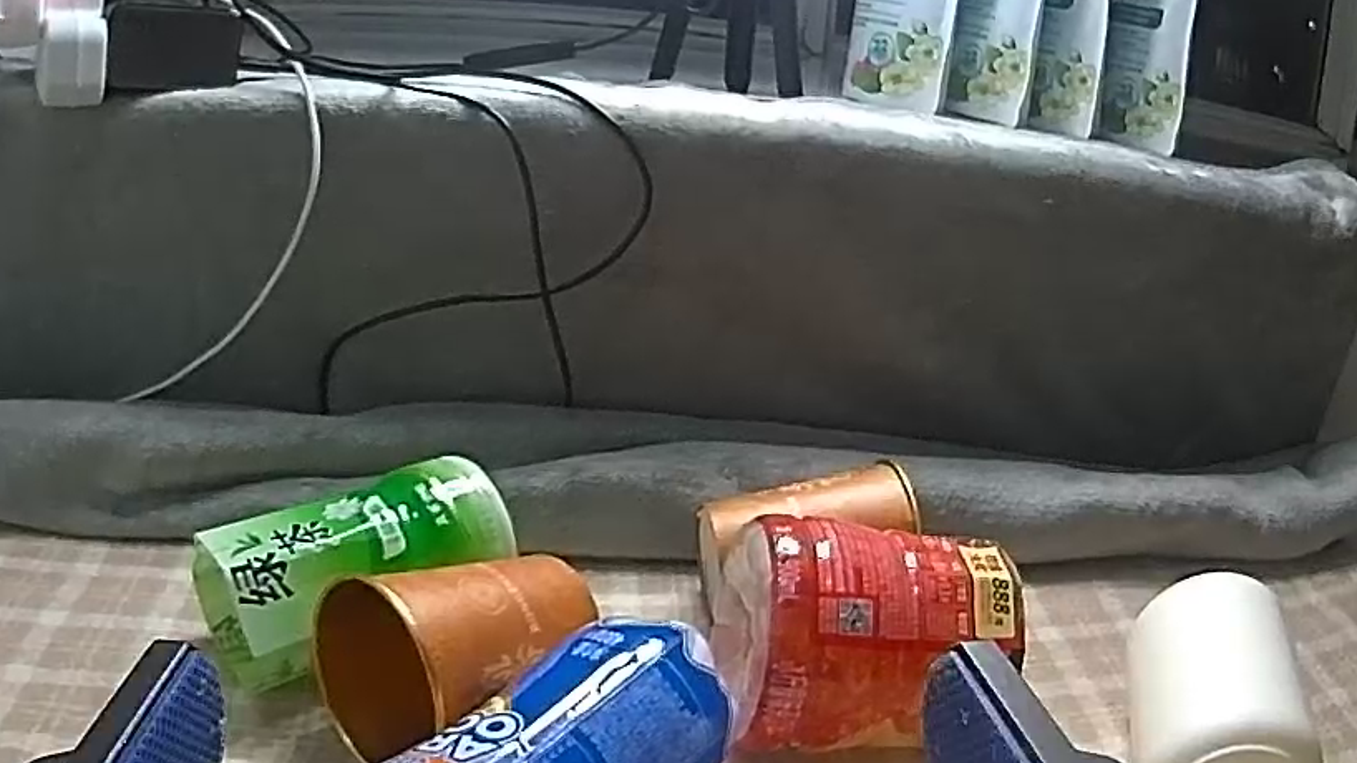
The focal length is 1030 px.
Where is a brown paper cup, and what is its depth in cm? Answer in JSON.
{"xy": [422, 647], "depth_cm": 29.9}
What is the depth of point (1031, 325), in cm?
48.5
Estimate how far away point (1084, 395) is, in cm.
50.0
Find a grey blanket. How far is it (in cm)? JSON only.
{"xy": [596, 481], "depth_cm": 45.1}
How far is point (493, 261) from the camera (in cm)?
46.2
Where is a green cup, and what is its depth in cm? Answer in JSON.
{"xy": [440, 513], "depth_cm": 37.9}
